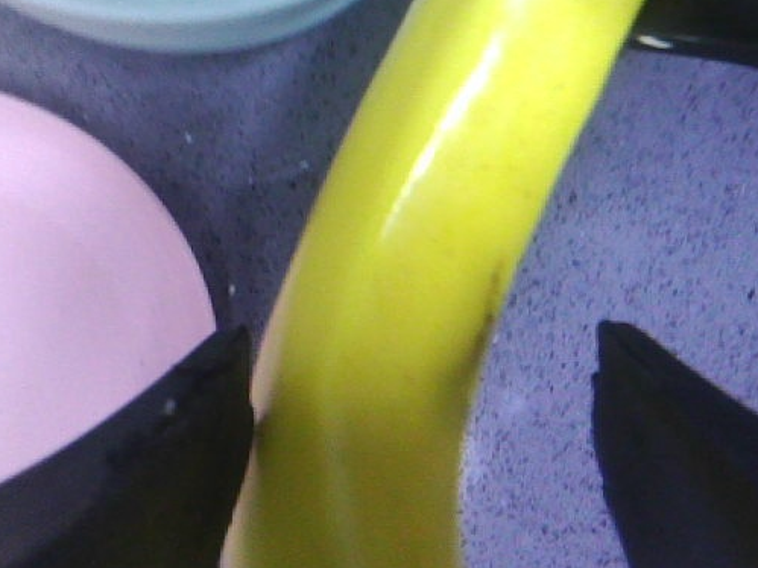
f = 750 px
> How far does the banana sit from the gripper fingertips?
2.0 in.
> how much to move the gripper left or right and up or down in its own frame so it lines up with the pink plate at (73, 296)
Left 4.5 in, down 1.8 in.
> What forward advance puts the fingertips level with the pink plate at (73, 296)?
5.1 in.
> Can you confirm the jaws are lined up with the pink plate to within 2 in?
No.
